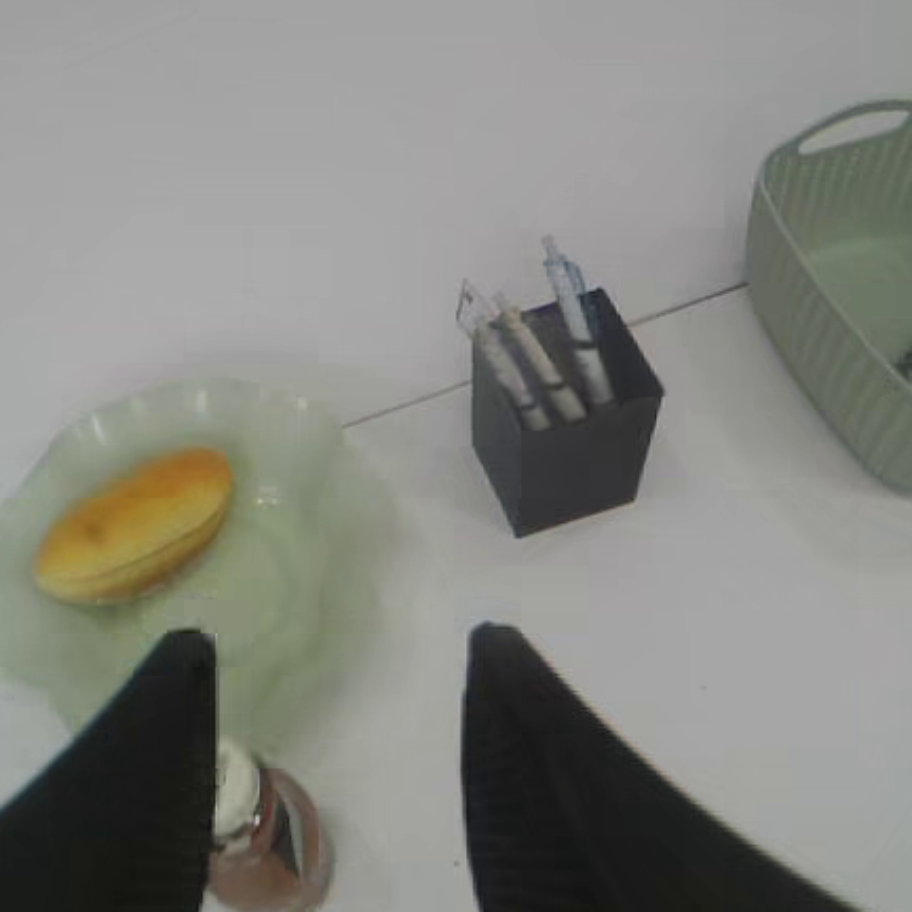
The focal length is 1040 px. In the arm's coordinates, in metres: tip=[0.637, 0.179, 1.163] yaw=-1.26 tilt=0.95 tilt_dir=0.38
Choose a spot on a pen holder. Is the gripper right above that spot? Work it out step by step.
Pen holder: pixel (560, 473)
Where the gripper would land: below the image
Offset right in the image ≈ 0.084 m
Offset up in the image ≈ 0.231 m
Image right, in the arm's axes = (cos(yaw), sin(yaw)) = (cos(-1.26), sin(-1.26)) = (0.306, -0.952)
Image up, in the arm's axes = (-sin(yaw), cos(yaw)) = (0.952, 0.306)
Move = offset right * image right + offset up * image up = 0.084 * (0.306, -0.952) + 0.231 * (0.952, 0.306) = (0.246, -0.009) m
Target = tip + move = (0.637, 0.179) + (0.246, -0.009) = (0.883, 0.170) m
Distance to move = sqrt(0.246^2 + (-0.009)^2) = 0.246 m
Lined up (within 0.02 m)? 0.246 >= 0.02, so no
